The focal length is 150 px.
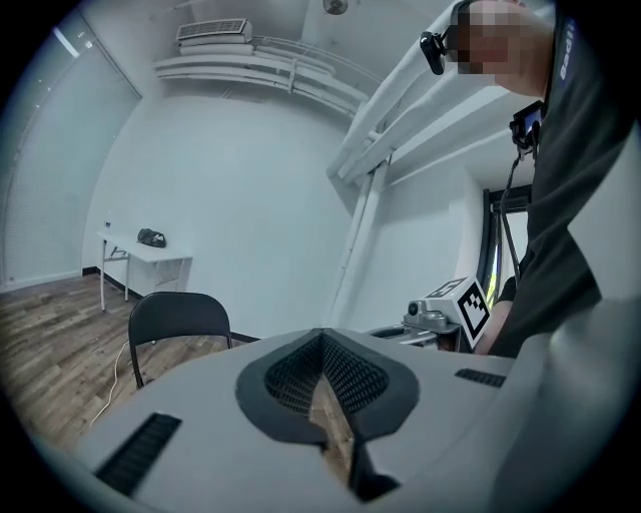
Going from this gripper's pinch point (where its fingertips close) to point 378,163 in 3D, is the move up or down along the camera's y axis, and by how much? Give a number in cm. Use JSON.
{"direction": "up", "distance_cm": 83.6}

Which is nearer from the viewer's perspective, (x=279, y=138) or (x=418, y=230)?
(x=418, y=230)

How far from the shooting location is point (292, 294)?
155.1cm

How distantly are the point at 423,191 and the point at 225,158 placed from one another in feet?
6.23

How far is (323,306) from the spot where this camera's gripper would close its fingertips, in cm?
161.3

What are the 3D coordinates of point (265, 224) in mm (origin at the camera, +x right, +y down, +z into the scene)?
(-568, -310, 1461)

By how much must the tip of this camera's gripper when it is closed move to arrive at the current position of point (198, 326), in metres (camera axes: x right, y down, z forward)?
(-0.562, 0.264, 0.422)

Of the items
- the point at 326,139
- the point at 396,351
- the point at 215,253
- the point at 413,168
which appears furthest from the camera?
the point at 326,139

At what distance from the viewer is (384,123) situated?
1406 millimetres

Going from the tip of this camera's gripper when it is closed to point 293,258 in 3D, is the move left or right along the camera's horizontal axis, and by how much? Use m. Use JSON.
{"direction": "left", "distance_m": 0.299}

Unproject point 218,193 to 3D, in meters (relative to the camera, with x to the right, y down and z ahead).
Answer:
(-1.062, -0.636, 1.317)

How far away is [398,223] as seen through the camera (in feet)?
3.60

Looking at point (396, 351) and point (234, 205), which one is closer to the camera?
point (396, 351)

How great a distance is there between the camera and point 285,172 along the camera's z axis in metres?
1.49

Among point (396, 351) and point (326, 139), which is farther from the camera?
point (326, 139)

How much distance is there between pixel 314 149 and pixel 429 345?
197.0 centimetres

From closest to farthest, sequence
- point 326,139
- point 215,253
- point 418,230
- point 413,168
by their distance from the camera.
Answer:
1. point 418,230
2. point 413,168
3. point 215,253
4. point 326,139

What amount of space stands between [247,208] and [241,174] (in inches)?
15.28

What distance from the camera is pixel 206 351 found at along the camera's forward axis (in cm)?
105.3

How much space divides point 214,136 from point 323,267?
197.9 cm

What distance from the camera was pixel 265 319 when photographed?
4.862ft

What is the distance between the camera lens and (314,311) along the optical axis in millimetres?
1618

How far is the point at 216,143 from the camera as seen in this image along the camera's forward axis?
1.27m

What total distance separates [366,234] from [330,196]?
0.73 metres

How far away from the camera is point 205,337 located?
121.8 centimetres

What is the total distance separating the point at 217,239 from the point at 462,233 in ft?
6.22

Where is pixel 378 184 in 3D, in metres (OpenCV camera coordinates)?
(0.470, -0.596, 1.163)
